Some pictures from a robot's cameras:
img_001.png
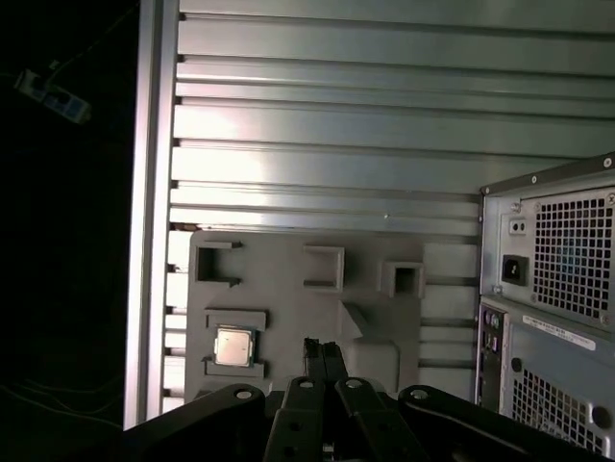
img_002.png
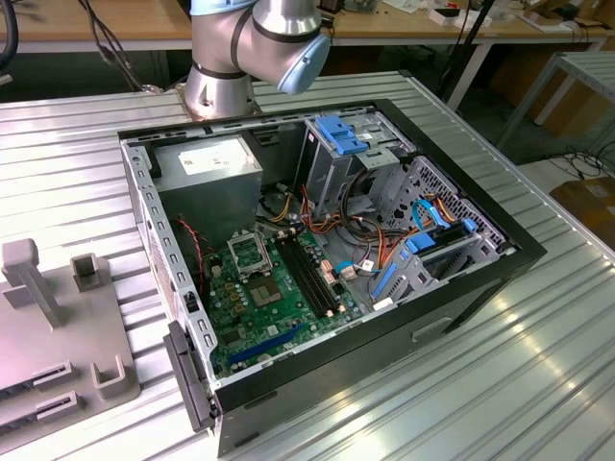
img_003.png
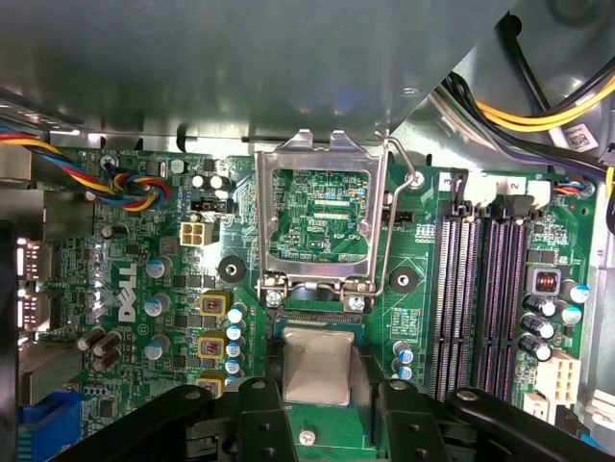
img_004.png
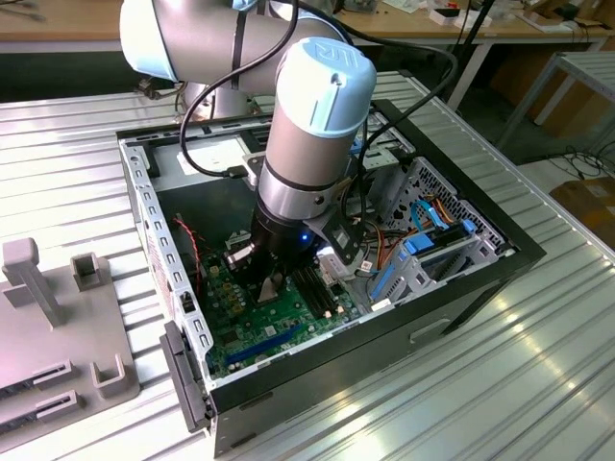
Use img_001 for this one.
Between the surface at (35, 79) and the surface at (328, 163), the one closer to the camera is the surface at (328, 163).
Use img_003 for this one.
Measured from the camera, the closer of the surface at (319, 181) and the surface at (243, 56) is the surface at (243, 56).
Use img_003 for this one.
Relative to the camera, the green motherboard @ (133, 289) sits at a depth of 168 mm.
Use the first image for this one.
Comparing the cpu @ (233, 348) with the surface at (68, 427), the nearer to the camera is the cpu @ (233, 348).
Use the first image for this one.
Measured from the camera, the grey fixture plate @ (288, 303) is 354 mm away.
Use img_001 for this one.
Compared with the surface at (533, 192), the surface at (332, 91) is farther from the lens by 65 mm.
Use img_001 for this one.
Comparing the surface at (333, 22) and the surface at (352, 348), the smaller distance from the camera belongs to the surface at (352, 348).
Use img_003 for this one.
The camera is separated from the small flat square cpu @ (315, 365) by 161 mm.
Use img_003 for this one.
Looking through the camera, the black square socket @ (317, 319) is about 163 mm away.
